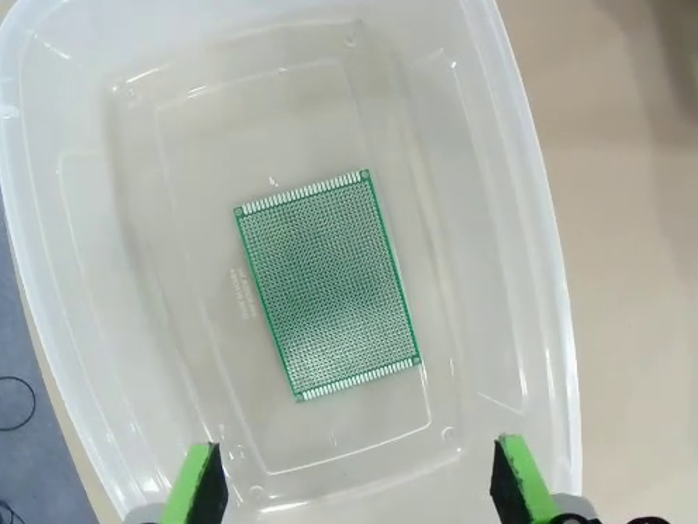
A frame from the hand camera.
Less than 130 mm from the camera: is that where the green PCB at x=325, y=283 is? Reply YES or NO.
NO
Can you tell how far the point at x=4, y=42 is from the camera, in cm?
16.0 cm
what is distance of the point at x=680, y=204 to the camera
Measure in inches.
12.7 in
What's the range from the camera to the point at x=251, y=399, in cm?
29.3 cm
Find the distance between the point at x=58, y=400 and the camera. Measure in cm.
27.1 cm
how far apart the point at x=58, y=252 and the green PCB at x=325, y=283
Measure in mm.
150 mm
